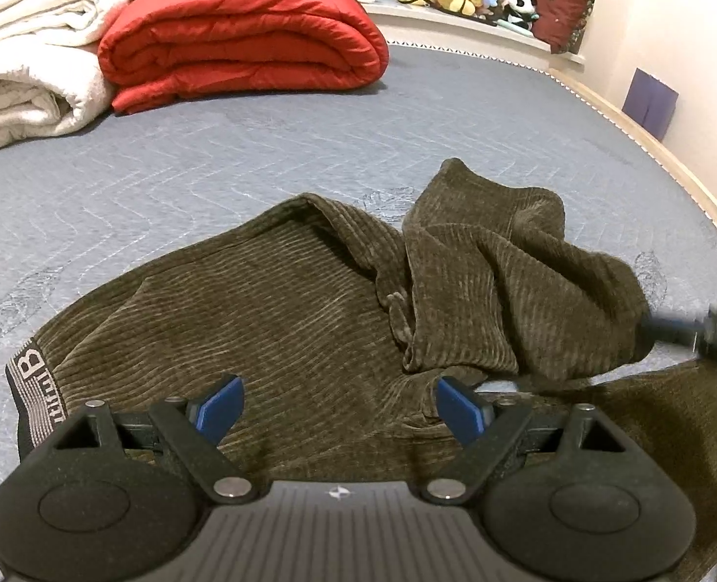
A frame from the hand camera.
1. Figure out whether pixel [174, 358] or pixel [431, 281] is nearer the camera.
A. pixel [431, 281]
B. pixel [174, 358]
B. pixel [174, 358]
2. Range to pixel [224, 151]?
A. 19.3 in
B. 11.6 in
C. 7.0 in
A. 19.3 in
3. Compute the depth of pixel [152, 198] in camera coordinates.
A. 15.9 in
B. 4.3 in
C. 30.6 in
D. 8.3 in
A. 15.9 in
4. Please tell me whether pixel [422, 215] or pixel [262, 105] is farther from the camera.
A. pixel [262, 105]
B. pixel [422, 215]
A. pixel [262, 105]
5. Estimate the camera's range to pixel [38, 188].
A. 16.1 in
B. 115.8 in
C. 31.1 in
D. 60.1 in
A. 16.1 in
